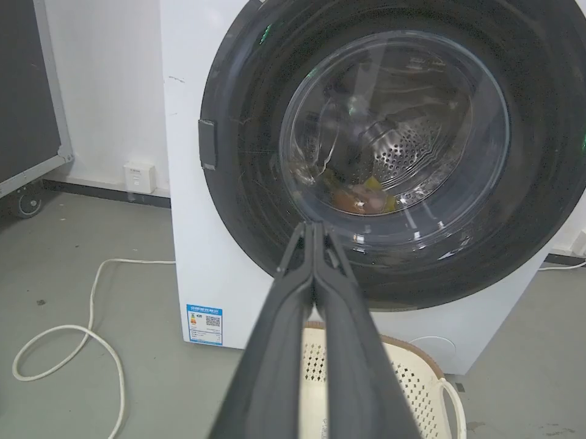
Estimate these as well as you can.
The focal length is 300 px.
[request] how far away is pixel [162, 192] from the camera in this shot
[reply] 1121 mm
[request] how far away is pixel [535, 405] from the camera in this shot
[reply] 607 mm
[request] how far away is pixel [13, 58] from the camera in this shot
[reply] 801 mm
[request] how far away is pixel [68, 167] from the camera in this shot
[reply] 1114 mm
[request] how far away is pixel [84, 118] from the camera in this shot
[reply] 1013 mm
[request] how far away is pixel [74, 374] from the camera in this shot
[reply] 599 mm
